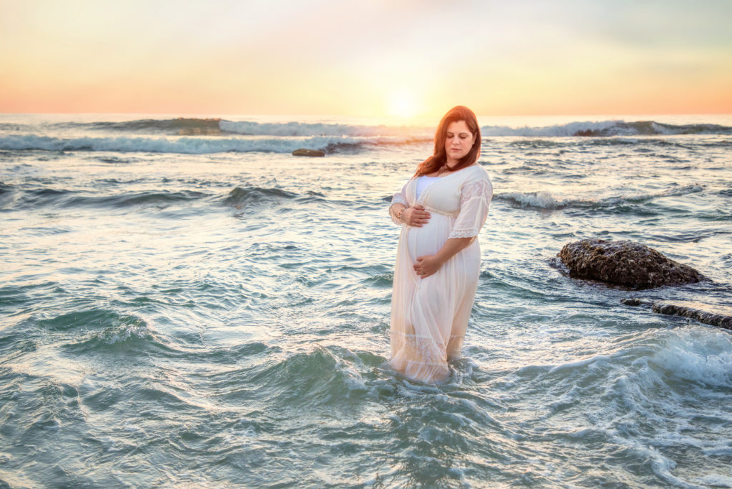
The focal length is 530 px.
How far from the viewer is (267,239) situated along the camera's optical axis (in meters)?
9.78

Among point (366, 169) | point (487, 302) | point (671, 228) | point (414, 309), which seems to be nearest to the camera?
point (414, 309)

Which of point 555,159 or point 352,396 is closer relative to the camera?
point 352,396

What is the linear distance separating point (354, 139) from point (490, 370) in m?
32.2

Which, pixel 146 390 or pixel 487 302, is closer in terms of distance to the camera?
pixel 146 390

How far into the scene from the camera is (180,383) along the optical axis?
4217 mm

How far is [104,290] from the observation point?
6446 millimetres

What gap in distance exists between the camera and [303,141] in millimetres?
32442

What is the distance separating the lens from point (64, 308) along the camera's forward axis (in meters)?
5.78

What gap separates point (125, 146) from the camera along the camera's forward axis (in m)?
29.1

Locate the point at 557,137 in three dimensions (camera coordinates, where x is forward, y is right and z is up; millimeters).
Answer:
(42479, 15531, 8655)

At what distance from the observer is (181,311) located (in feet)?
19.5

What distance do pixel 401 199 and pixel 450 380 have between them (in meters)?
1.48

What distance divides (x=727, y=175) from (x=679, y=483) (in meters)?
17.8

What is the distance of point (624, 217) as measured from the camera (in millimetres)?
11563

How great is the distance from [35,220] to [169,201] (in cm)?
325

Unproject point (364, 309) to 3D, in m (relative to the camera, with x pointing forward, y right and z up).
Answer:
(6.18, -0.01, -0.77)

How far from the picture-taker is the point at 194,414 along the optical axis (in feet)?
12.3

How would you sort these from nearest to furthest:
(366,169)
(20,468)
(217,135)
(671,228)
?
(20,468), (671,228), (366,169), (217,135)

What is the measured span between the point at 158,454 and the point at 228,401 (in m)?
0.75

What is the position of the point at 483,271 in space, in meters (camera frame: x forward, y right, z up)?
(7.64, 1.71, -0.39)

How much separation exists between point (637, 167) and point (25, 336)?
837 inches

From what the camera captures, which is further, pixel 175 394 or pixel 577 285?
pixel 577 285
